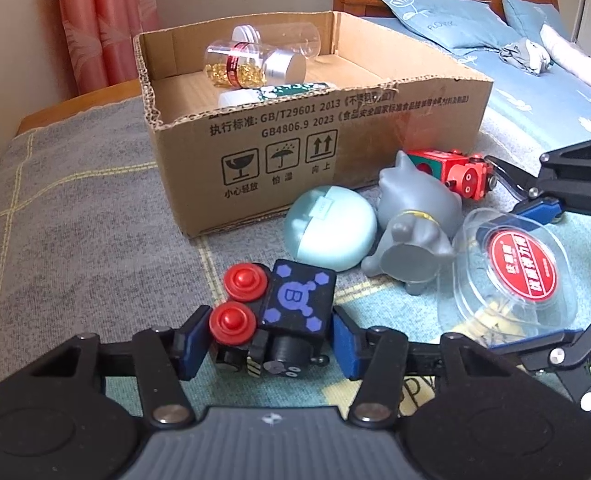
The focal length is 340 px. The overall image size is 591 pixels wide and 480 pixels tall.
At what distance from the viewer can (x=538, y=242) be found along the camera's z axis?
6.17 inches

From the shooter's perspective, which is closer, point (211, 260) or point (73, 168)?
point (211, 260)

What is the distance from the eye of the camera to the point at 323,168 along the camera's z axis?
20.2 cm

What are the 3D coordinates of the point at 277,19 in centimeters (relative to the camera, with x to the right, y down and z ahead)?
(-1.7, -25.9, 34.3)

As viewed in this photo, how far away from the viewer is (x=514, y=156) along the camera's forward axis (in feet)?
0.943

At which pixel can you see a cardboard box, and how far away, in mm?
(321, 144), 188 mm

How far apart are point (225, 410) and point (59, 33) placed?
0.740m

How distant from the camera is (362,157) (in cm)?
21.1

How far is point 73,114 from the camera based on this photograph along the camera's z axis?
30.7cm

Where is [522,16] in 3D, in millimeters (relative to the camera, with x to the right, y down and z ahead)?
(1188, -1114, 1169)

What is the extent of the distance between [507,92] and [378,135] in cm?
79.0

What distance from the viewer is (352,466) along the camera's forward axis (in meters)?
0.045

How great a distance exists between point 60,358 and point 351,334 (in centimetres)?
9.6

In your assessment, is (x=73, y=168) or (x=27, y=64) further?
(x=27, y=64)

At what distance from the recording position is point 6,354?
0.132m

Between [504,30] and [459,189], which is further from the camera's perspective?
[504,30]

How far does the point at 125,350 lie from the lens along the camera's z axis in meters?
0.091

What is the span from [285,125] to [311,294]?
8.5 cm

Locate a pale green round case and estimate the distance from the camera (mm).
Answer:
(330, 234), 180 mm
